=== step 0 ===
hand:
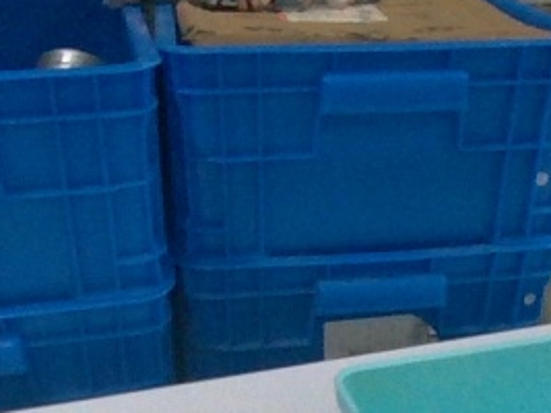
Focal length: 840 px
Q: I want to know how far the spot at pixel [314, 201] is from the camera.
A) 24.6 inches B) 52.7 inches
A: A)
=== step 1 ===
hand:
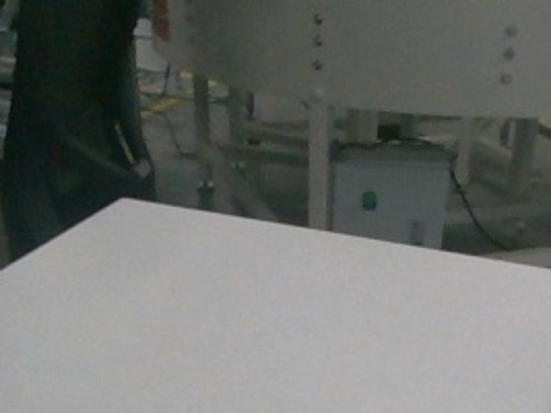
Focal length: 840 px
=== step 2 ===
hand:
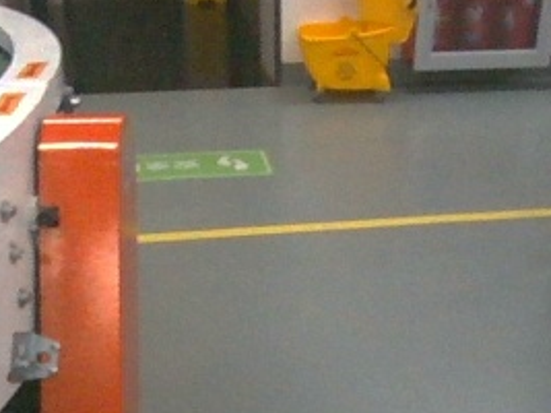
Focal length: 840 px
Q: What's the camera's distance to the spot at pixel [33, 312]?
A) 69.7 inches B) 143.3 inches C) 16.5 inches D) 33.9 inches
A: D)
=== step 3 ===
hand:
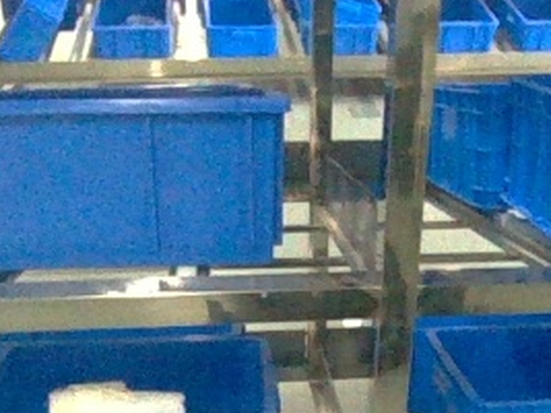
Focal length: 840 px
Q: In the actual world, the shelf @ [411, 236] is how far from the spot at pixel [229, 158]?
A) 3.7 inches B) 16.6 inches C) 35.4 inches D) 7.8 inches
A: D)
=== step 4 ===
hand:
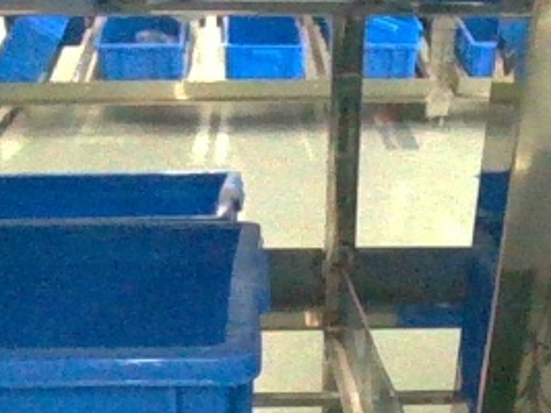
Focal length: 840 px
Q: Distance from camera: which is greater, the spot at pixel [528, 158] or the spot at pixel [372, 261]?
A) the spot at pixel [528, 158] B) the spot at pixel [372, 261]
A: B)
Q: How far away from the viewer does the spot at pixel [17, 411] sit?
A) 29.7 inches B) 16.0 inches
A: B)
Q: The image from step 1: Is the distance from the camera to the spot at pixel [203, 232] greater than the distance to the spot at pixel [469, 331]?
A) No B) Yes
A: B)
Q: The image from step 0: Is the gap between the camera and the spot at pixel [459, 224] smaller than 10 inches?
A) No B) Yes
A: A)
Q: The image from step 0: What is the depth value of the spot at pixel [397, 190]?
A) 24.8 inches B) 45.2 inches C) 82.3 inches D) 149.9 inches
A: A)
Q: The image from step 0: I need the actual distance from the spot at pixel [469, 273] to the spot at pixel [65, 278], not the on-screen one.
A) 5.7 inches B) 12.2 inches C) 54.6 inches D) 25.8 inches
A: B)
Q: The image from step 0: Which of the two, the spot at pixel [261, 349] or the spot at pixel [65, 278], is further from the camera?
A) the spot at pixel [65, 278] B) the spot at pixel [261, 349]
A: B)
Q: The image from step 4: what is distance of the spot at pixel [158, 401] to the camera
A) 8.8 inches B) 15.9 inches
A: B)
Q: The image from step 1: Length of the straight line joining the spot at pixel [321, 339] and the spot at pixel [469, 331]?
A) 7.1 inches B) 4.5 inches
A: B)
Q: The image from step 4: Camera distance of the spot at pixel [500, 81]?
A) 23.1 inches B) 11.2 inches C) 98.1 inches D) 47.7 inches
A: B)
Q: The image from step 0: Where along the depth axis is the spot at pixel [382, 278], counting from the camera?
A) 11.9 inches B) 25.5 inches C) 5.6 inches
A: B)
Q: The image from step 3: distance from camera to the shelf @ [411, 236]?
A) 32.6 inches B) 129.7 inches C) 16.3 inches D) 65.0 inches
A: A)
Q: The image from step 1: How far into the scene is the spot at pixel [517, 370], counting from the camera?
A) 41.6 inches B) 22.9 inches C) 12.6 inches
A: B)
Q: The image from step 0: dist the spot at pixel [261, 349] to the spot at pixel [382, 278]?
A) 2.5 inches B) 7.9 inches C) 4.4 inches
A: C)
